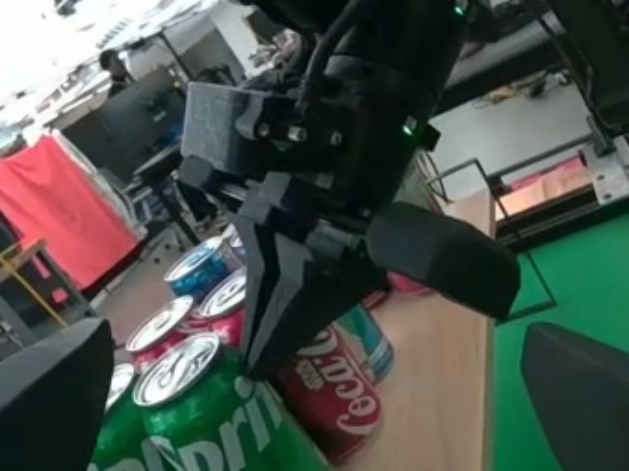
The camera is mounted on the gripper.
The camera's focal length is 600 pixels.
* **claw tip to the red cola can seen at 327,390 distance (centimeters):** 25
* **forward gap from fingertips along the gripper's pointing direction to the Coke can seen at 162,329 (centimeters):** 24
* **the Coke can seen at 162,329 left or right of hand:** left
* **Wrist camera up/down from the gripper axis toward the green can seen at 229,438:** down
